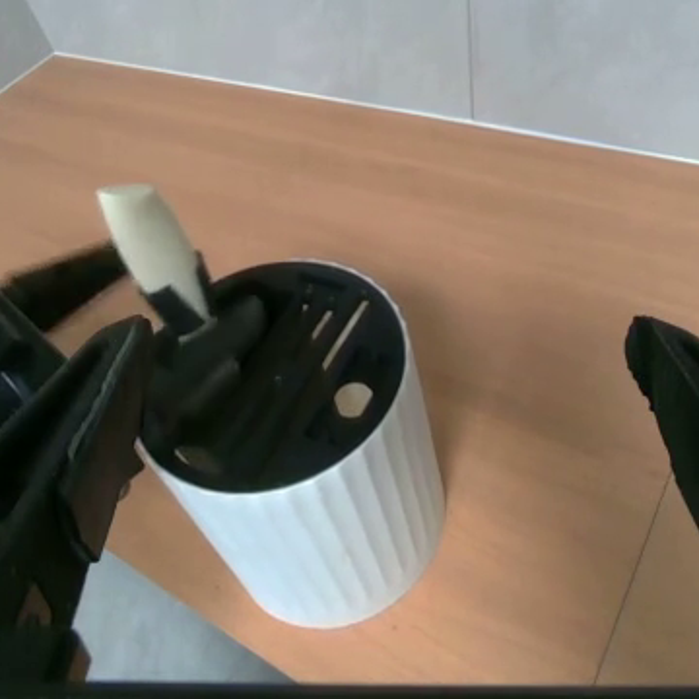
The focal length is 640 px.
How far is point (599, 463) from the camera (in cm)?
47.7
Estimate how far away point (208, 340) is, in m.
0.319
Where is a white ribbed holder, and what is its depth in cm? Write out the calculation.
Pixel: (325, 542)
Endpoints: (217, 551), (429, 429)
Size in the image = √((429 - 217)² + (551 - 429)²) = 245 px
True size ≈ 13.4 cm
Depth = focal length · true size / size in the image = 640 · 13.4 / 245 = 35.0 cm
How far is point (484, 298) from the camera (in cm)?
59.9
